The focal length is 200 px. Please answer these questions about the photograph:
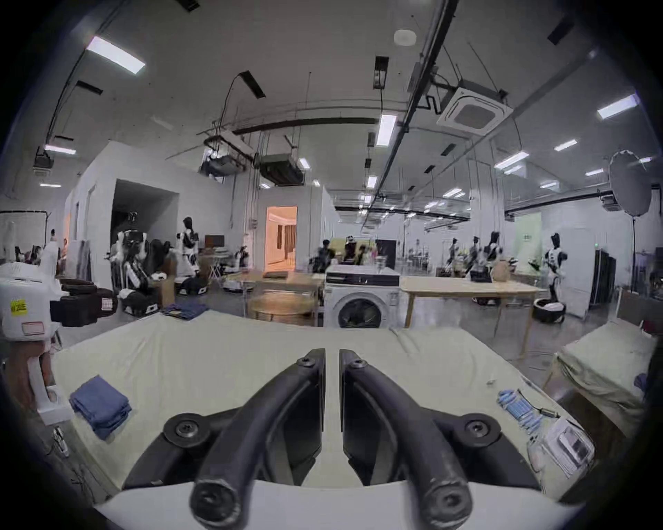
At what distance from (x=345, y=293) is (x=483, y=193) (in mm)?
6580

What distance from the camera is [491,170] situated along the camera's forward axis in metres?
4.73

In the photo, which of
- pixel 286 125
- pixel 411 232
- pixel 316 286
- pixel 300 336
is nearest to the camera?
pixel 300 336

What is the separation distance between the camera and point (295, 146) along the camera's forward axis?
712.8 centimetres

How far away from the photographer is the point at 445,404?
446 millimetres

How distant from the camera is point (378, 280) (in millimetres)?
1474

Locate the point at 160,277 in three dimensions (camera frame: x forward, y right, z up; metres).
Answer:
(2.448, -2.851, -0.200)

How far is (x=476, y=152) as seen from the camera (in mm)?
4813

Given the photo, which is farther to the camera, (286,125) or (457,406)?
(286,125)

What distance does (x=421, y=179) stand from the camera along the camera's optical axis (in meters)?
8.02

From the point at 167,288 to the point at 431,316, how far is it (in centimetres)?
448.1

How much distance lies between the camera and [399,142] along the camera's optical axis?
155.80 inches

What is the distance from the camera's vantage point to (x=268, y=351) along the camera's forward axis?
2.602 ft

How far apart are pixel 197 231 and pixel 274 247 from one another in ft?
9.19

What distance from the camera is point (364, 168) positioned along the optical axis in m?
8.26

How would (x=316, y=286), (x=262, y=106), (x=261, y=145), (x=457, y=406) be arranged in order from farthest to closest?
(x=261, y=145)
(x=262, y=106)
(x=316, y=286)
(x=457, y=406)

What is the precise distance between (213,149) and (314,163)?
4970 mm

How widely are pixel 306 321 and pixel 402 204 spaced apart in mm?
7922

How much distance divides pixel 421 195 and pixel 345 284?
8189 millimetres

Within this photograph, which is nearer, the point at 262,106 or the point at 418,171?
the point at 262,106

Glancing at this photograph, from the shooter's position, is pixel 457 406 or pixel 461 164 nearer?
pixel 457 406

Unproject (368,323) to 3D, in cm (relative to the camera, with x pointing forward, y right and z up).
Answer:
(157.7, 31.1, -49.0)

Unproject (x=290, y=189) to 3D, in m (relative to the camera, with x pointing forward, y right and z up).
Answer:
(6.414, -1.408, 2.617)
